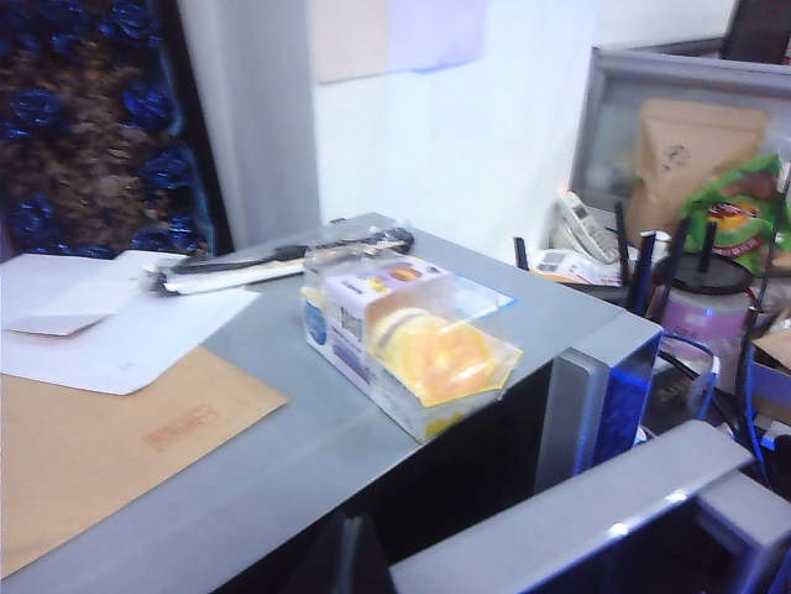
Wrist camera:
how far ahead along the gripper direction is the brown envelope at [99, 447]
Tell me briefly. 14.3 centimetres or so.
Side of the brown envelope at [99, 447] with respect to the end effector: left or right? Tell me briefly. Left, as far as I can tell.
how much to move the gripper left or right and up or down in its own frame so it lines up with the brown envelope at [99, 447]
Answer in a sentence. The gripper should go 14.4 centimetres to the left and 12.1 centimetres down.
